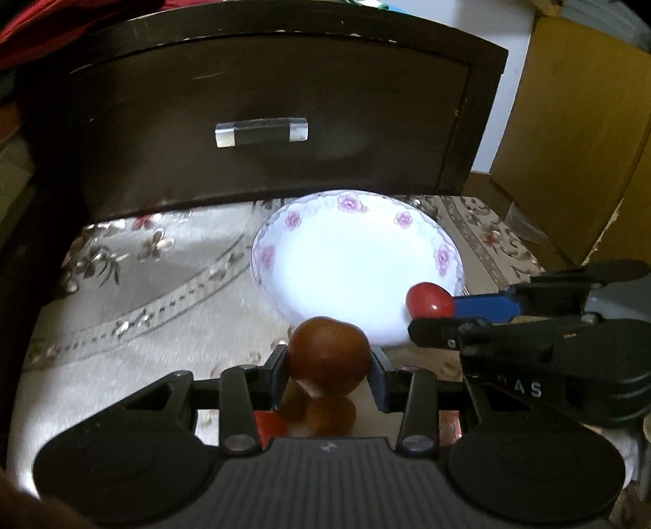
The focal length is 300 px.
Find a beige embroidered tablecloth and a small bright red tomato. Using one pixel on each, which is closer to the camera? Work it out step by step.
Beige embroidered tablecloth: at (134, 293), depth ≈ 24.3 cm
Small bright red tomato: at (429, 300), depth ≈ 17.7 cm
Depths: 17.7 < 24.3
Closer: small bright red tomato
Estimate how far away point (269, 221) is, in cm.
27.3
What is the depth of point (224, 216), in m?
0.314
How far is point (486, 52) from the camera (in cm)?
23.2
